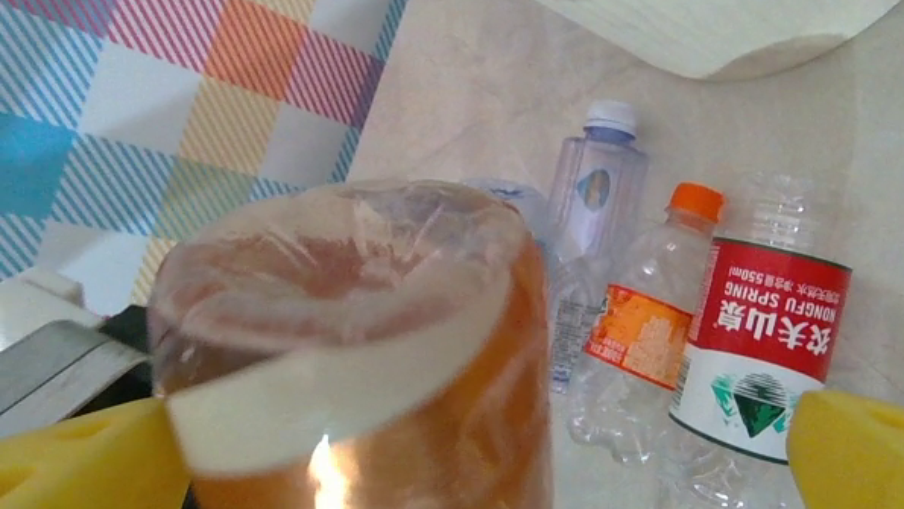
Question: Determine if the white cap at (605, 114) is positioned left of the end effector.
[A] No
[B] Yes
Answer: A

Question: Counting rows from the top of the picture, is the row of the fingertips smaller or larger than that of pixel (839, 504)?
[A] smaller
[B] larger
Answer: A

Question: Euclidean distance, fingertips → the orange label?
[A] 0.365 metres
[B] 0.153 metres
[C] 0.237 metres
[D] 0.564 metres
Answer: C

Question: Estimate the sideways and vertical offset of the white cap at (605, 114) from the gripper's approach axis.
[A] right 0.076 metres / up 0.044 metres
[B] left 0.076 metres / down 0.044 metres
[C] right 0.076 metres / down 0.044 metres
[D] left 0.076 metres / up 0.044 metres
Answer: C

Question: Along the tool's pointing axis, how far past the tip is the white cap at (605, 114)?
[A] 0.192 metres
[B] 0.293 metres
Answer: B

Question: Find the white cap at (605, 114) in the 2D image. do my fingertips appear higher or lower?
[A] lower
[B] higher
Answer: A

